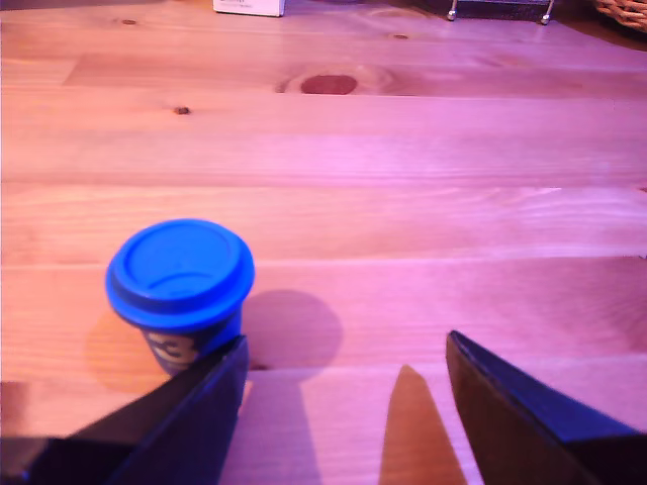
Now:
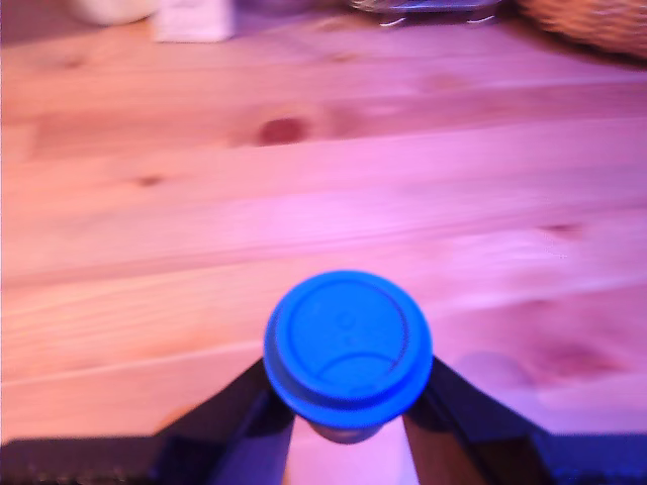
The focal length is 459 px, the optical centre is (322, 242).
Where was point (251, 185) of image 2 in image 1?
[292, 122]
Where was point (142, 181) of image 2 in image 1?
[175, 110]
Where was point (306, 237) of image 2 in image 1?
[349, 171]
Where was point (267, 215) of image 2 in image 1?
[306, 149]
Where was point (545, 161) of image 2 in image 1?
[633, 130]
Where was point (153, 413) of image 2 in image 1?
hidden
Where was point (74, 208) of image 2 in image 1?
[99, 125]
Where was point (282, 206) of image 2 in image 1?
[324, 143]
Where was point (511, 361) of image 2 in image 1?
[607, 315]
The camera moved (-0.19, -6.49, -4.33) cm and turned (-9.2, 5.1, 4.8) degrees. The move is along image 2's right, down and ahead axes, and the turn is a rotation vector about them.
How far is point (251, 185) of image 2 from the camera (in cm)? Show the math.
Same point in image 1: (292, 122)
Lens distortion: small
Without the rotation = (292, 122) rotated by (9.2, -5.1, -4.8) degrees = (234, 42)
Parallax in y = 42 - 185 = -143 px
Pixels from centre = 42 - 242 = -200 px
Depth = (focal length * move down - pixels from centre * move ahead) / parallax = (459 * (-6.49) - (-200) * (-4.33)) / (-143) = (-2978.91 - 866) / (-143) = -3844.91 / (-143) = 26.9 cm
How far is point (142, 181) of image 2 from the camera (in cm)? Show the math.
Same point in image 1: (175, 110)
Lens distortion: small
Without the rotation = (175, 110) rotated by (9.2, -5.1, -4.8) degrees = (103, 35)
Parallax in y = 35 - 181 = -146 px
Pixels from centre = 35 - 242 = -207 px
Depth = (focal length * move down - pixels from centre * move ahead) / parallax = (459 * (-6.49) - (-207) * (-4.33)) / (-146) = (-2978.91 - 896.31) / (-146) = -3875.22 / (-146) = 26.5 cm
